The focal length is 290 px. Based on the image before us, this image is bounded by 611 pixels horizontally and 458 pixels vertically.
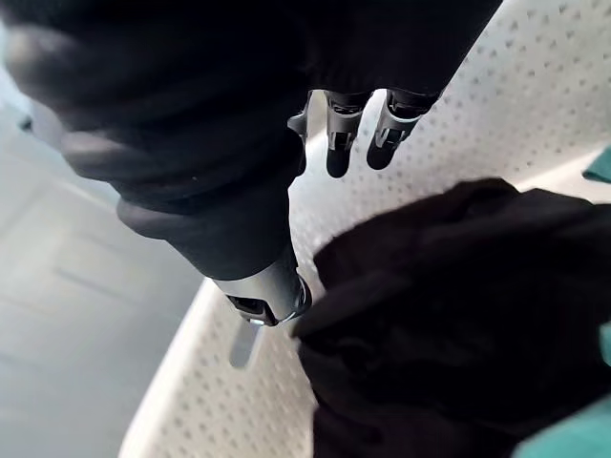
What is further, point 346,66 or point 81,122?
point 346,66

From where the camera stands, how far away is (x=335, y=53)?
6.1 centimetres

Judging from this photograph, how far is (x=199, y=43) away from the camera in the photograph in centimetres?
3.8

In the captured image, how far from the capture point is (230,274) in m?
0.08

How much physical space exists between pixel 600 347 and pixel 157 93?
0.18 meters

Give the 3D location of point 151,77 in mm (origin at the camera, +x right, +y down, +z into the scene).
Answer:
(-20, -22, 38)

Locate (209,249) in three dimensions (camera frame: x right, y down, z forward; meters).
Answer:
(-0.021, 0.002, 0.066)

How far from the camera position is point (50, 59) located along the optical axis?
0.115 ft

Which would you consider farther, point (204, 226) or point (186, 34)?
point (204, 226)

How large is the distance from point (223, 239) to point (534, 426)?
15.7cm

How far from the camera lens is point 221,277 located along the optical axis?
7.7 centimetres

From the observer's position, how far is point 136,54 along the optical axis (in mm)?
36

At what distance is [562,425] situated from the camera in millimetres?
108

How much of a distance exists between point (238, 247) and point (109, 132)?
0.03 m

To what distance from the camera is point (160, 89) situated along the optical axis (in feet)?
0.13

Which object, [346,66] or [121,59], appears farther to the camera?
[346,66]

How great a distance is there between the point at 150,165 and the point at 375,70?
0.06 m

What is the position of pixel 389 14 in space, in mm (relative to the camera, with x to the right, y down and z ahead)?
(17, -43, 54)

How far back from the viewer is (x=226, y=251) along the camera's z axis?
6.8cm

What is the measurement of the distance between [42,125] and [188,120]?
0.02 m
